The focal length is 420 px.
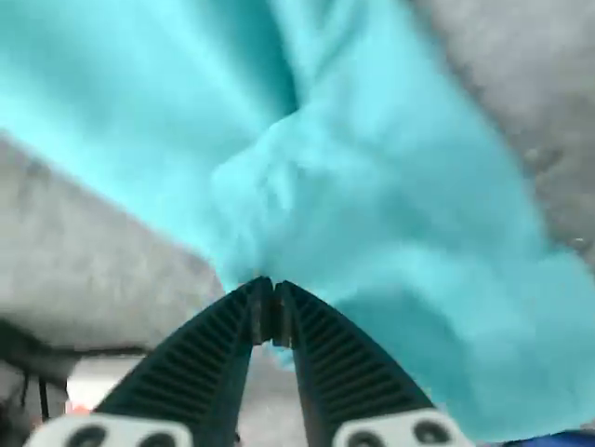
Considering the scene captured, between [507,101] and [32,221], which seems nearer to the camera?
[507,101]

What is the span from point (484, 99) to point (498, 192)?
0.04 m

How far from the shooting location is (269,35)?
12.4 cm

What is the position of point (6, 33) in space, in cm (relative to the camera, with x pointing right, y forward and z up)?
(-9.7, 13.4, 6.1)

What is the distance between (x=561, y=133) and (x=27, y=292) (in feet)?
0.83

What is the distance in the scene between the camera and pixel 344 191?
14.8 centimetres

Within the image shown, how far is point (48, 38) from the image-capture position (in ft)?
0.44

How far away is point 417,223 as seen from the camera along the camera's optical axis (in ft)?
0.50

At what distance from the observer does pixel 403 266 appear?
0.530ft

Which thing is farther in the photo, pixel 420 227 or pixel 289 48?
pixel 420 227

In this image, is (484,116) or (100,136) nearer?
(484,116)

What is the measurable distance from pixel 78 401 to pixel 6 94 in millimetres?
193

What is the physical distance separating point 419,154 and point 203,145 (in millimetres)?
76

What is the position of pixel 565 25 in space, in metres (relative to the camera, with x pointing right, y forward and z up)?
(0.069, 0.111, 0.053)

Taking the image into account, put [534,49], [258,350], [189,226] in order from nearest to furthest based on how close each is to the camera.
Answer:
[534,49], [189,226], [258,350]

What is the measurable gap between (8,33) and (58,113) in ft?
0.09

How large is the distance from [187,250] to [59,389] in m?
0.18

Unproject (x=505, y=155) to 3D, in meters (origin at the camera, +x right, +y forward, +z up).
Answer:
(0.064, 0.136, 0.022)

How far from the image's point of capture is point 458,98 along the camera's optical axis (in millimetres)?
127

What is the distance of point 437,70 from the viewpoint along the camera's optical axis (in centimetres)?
12.3

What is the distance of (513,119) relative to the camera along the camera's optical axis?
0.13 m

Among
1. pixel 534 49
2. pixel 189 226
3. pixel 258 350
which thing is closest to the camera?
pixel 534 49

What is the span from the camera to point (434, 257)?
0.523ft
